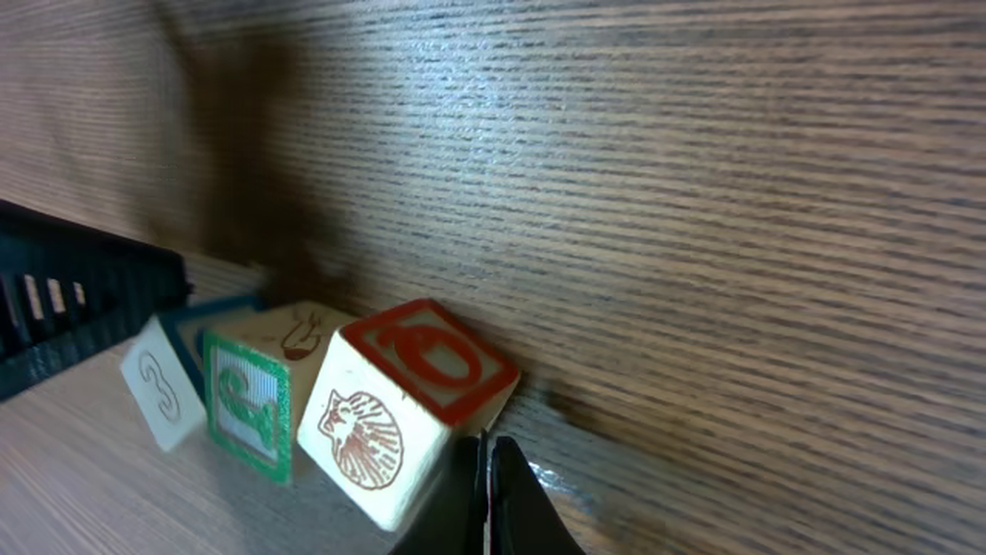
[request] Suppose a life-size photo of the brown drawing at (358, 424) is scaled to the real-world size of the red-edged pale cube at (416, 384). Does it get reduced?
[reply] no
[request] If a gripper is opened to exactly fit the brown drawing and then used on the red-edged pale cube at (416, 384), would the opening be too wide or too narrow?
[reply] too narrow
